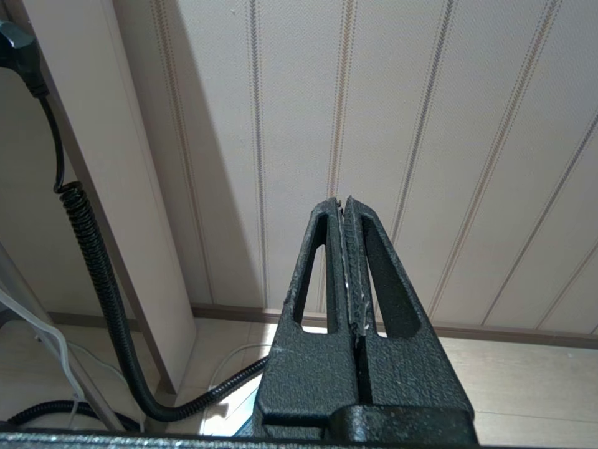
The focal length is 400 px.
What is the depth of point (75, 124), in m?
0.407
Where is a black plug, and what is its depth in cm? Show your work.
Location: (4, 45)
Endpoints: (3, 66), (25, 33)
Size in pixels = sqrt((25 - 3)^2 + (66 - 33)^2) = 40 px
Physical size ≈ 3.3 cm
Depth = focal length * physical size / size in pixels = 400 * 3.3 / 40 = 33.0 cm
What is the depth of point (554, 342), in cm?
89.0
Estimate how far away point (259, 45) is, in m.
0.542
